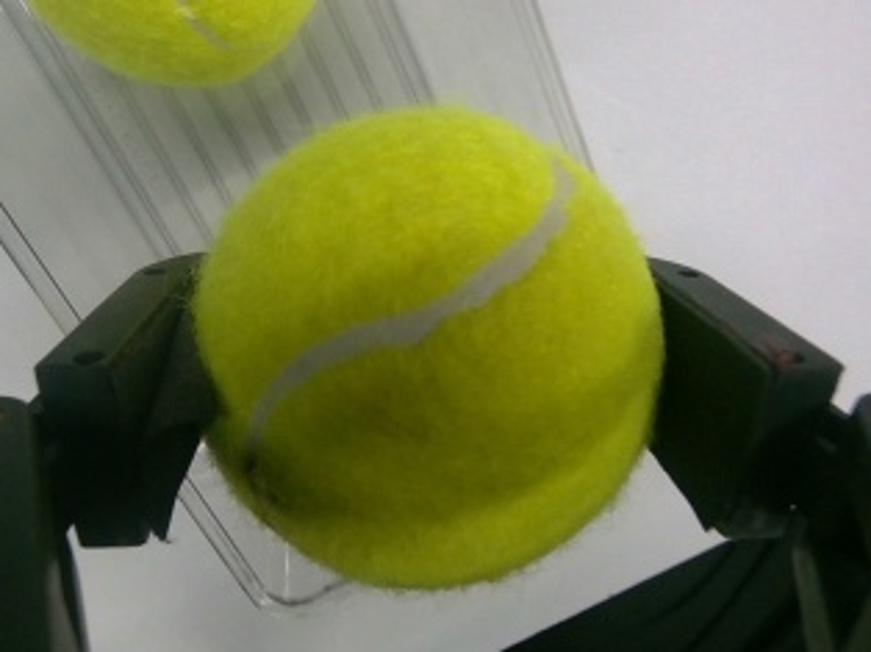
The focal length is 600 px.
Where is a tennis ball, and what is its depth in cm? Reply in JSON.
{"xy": [425, 320], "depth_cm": 7.3}
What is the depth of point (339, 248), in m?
0.076
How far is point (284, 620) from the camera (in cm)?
17.3
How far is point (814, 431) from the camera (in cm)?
7.7
